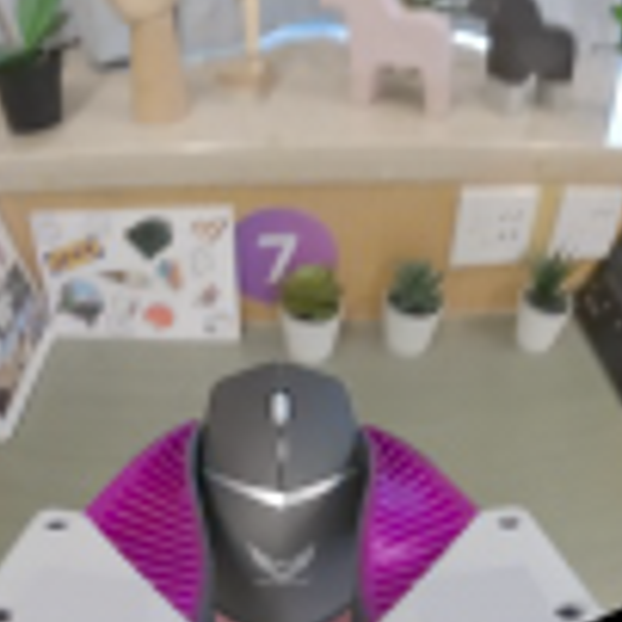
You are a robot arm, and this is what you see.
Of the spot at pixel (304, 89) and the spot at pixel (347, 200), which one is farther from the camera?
the spot at pixel (304, 89)
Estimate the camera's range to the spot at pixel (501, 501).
42.8 cm
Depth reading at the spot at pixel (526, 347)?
56.7 cm
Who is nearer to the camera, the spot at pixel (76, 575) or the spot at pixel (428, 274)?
the spot at pixel (76, 575)
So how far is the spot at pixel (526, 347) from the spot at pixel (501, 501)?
19.9 cm
